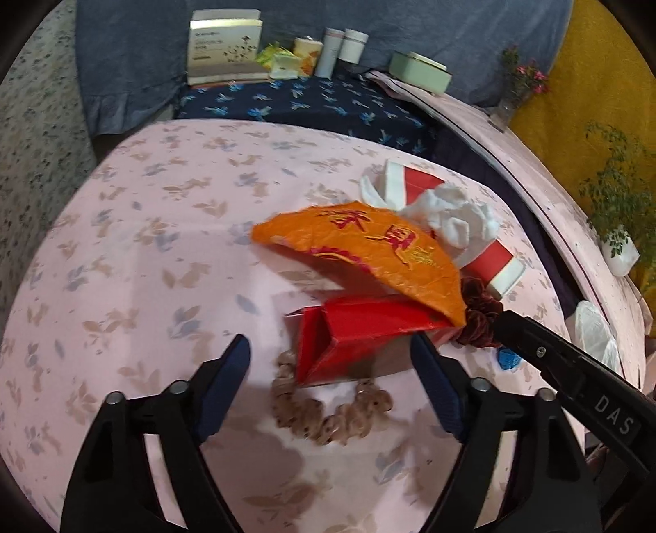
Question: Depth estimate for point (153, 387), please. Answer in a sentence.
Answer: The distance between the lens and point (153, 387) is 113mm.

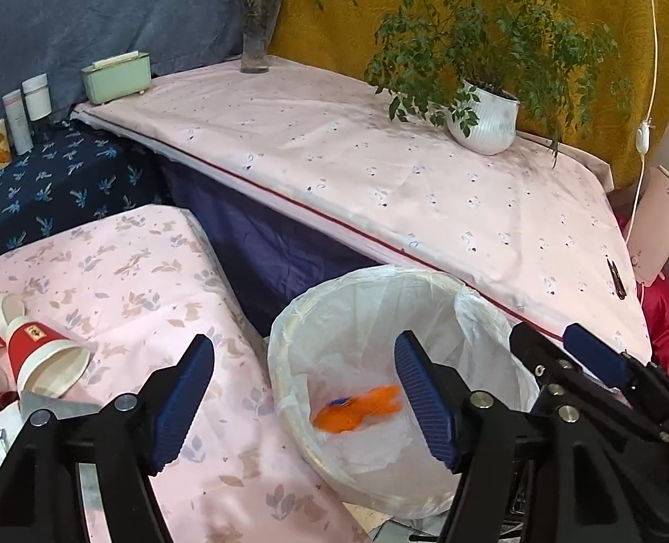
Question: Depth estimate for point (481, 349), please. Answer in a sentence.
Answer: The distance between the lens and point (481, 349) is 329mm.

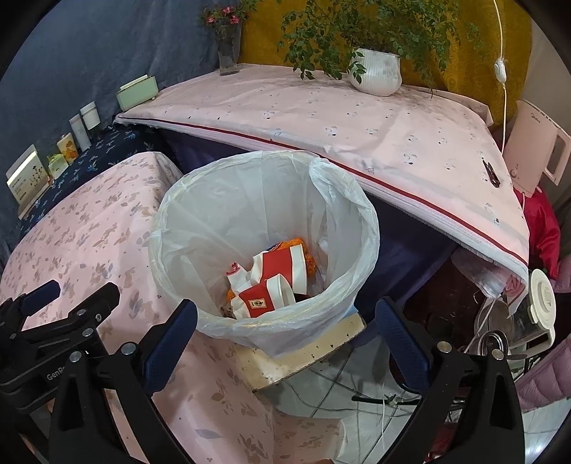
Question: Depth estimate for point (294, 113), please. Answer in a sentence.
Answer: The distance between the lens and point (294, 113) is 358mm.

